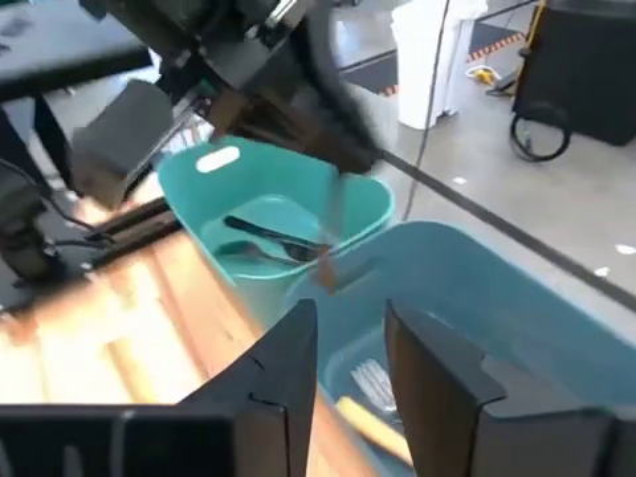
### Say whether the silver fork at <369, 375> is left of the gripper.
No

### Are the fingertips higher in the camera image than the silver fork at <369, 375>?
Yes

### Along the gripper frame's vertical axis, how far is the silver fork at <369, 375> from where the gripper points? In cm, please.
21.8 centimeters down

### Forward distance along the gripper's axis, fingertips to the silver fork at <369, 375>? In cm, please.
About 25.3 centimeters

